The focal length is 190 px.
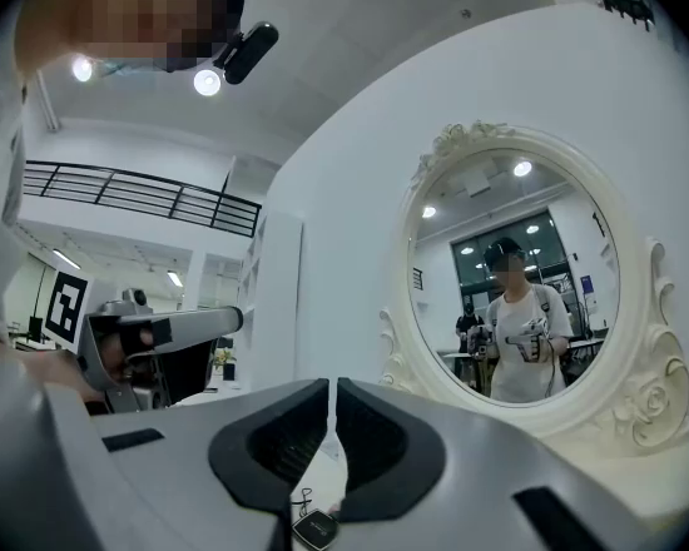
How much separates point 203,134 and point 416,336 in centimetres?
528.8

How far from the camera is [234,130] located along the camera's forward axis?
10.763 ft

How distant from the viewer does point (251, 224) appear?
339.3cm

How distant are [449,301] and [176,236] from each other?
358.6 cm

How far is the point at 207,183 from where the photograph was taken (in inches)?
127.85

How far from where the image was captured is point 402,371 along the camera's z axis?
0.42m

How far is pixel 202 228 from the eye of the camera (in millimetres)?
2673

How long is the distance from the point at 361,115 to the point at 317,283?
100.3 cm

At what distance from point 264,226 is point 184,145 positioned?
14.932 ft

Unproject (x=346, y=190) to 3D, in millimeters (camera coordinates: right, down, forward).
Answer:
(11, -410, 879)

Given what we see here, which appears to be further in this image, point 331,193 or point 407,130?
point 331,193

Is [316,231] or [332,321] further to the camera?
[316,231]

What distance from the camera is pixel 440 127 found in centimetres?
47.0

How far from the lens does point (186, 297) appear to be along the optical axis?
7.475ft

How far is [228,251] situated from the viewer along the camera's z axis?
2.84 m

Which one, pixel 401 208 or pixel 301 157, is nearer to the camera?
pixel 401 208

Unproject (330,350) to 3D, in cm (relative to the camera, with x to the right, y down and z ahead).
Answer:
(-5.8, 30.5, 73.6)

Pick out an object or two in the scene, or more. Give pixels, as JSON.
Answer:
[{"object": "compact", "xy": [316, 530]}]
